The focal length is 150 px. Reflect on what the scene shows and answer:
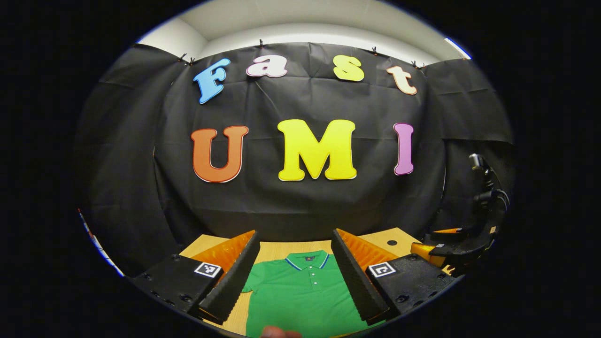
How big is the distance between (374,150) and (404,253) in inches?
21.22

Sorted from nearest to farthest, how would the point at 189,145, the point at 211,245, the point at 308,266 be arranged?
the point at 308,266, the point at 211,245, the point at 189,145

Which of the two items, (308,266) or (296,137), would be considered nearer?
(308,266)

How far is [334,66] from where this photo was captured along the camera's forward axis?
604 millimetres

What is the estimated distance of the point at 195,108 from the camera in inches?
23.48

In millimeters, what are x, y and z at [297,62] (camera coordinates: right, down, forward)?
(-9, -673, 598)

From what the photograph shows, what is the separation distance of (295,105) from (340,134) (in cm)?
24.5

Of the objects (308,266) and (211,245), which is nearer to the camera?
(308,266)

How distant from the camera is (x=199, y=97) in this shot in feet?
1.979

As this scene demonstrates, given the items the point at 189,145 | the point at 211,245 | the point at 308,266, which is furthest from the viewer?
the point at 189,145

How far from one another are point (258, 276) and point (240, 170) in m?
0.485

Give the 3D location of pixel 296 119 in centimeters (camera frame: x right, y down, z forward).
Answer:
(-1.3, -25.8, 61.2)

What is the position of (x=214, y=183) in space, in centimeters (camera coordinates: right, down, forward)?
(-38.0, 5.4, 60.1)

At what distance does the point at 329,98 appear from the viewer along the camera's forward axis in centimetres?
61.7

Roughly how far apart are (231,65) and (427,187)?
1394mm

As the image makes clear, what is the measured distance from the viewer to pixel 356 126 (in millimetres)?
618

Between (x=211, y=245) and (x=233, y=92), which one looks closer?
(x=211, y=245)

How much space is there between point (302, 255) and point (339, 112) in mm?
709

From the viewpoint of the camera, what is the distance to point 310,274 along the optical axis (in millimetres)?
392

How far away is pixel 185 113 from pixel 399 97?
116.2 centimetres

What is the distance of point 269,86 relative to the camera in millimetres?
606

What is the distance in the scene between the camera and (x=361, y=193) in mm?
626

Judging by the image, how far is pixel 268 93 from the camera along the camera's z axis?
60.8 cm
